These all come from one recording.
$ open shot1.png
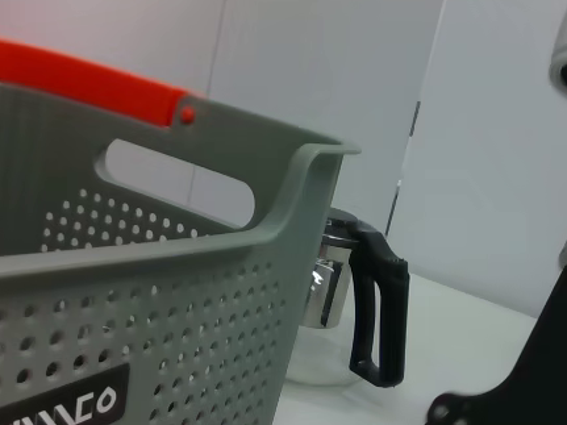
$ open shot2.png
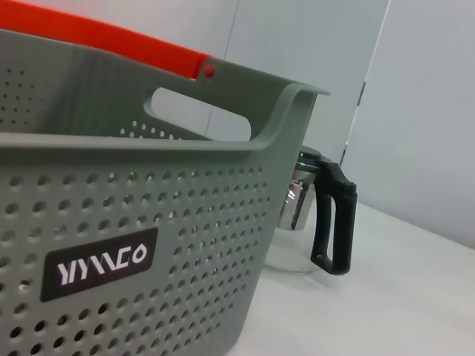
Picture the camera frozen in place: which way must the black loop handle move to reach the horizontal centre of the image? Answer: left
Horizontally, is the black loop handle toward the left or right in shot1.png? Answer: right
